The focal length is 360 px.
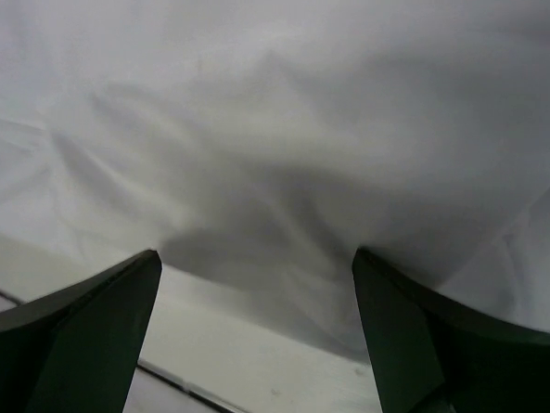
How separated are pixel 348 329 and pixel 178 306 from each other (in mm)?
108

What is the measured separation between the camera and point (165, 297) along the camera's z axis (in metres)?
0.224

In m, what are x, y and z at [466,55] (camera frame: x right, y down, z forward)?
(0.053, -0.042, 0.102)

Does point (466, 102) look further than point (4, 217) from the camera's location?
No

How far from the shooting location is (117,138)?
17.3 cm

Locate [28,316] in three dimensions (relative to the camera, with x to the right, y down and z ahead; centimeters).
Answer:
(-5.4, 2.4, 7.7)

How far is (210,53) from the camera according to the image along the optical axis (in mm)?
132

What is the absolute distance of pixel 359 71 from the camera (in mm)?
115

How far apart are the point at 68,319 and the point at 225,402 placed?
0.719 ft

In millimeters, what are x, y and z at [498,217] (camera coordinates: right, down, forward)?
(74, 4, 119)

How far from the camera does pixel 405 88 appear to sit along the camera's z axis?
0.368 feet

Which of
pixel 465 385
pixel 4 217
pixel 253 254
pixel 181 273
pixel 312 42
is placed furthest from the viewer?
pixel 4 217

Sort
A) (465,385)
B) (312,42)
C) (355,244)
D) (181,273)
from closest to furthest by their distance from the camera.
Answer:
1. (465,385)
2. (312,42)
3. (355,244)
4. (181,273)

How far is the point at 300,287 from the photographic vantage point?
0.172m

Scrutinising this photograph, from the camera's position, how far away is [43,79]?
173 millimetres

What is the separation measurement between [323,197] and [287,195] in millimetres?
15

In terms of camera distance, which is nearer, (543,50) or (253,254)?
(543,50)

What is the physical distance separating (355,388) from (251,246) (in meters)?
0.099

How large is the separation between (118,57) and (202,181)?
61 millimetres

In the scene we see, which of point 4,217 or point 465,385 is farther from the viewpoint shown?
point 4,217

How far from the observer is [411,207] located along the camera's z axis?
0.426 ft

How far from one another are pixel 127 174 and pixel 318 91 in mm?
109

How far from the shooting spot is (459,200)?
122 mm
